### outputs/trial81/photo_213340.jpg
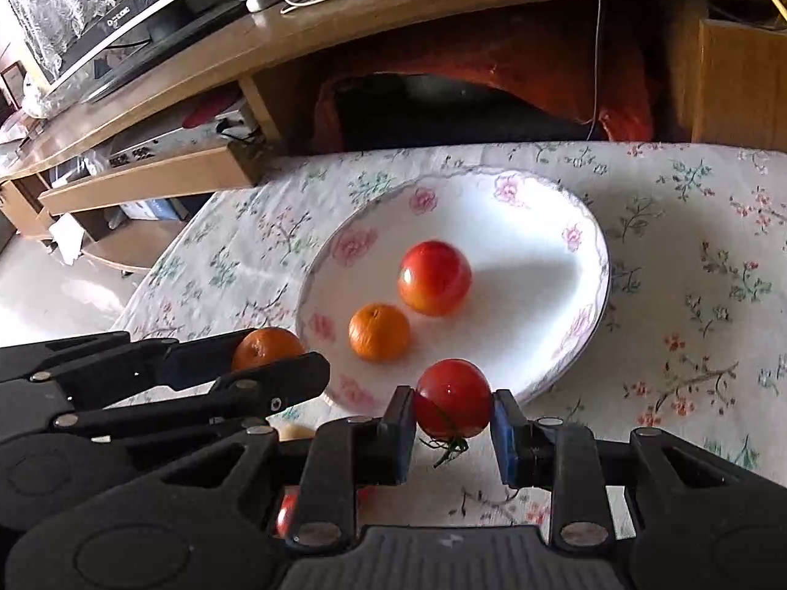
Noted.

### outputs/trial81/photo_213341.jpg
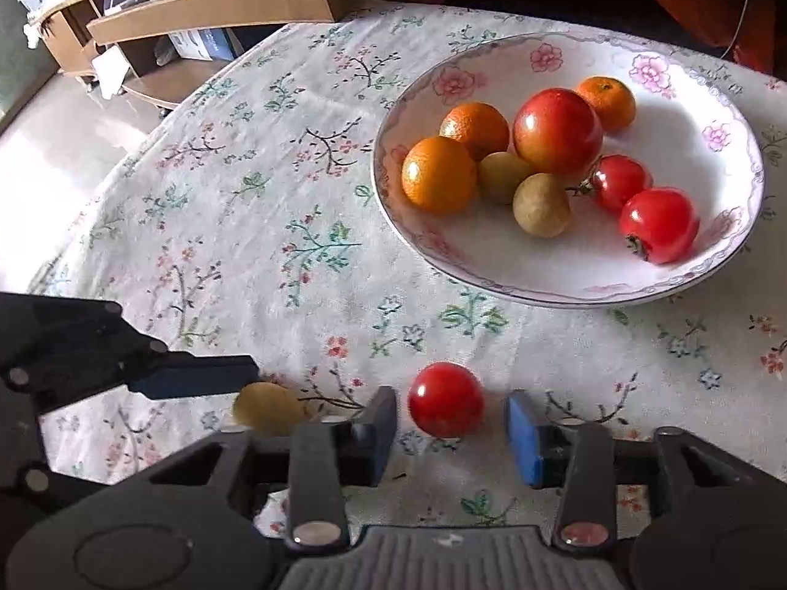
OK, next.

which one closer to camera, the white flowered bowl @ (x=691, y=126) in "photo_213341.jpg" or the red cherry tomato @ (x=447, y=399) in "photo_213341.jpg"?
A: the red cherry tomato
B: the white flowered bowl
A: the red cherry tomato
